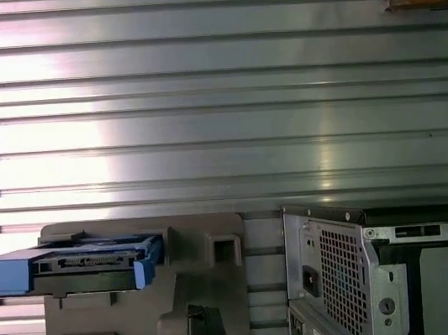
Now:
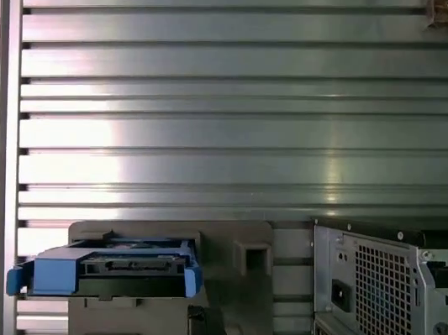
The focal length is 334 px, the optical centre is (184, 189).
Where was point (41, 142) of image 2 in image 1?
[10, 148]
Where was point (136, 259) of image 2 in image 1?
[91, 256]
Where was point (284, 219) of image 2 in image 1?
[254, 210]
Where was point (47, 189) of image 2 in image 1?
[18, 194]
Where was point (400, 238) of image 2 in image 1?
[348, 219]
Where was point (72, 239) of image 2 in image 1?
[41, 242]
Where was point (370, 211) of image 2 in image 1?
[339, 196]
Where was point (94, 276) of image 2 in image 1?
[47, 274]
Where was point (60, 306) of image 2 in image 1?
[37, 309]
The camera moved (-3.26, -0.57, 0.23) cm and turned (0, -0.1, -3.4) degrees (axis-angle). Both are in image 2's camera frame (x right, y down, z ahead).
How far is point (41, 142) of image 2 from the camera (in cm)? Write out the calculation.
Same point in image 1: (10, 148)
Lens distortion: small
Corrected for the turn = (10, 148) rotated by (0, 0.1, 3.4) degrees = (13, 138)
Disparity in x = 13 - 41 = -28 px
Pixels from centre = 13 - 184 = -171 px
Depth = (focal length * move right - pixels from centre * move ahead) / disparity = (334 * (-3.26) - (-171) * 0.23) / (-28) = (-1088.84 - (-39.33)) / (-28) = -1049.51 / (-28) = 37.5 cm
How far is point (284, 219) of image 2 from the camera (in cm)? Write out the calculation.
Same point in image 1: (254, 210)
Lens distortion: small
Corrected for the turn = (254, 210) rotated by (0, 0.1, 3.4) degrees = (253, 214)
Disparity in x = 253 - 284 = -31 px
Pixels from centre = 253 - 184 = 69 px
Depth = (focal length * move right - pixels from centre * move ahead) / disparity = (334 * (-3.26) - 69 * 0.23) / (-31) = (-1088.84 - 15.87) / (-31) = -1104.71 / (-31) = 35.6 cm
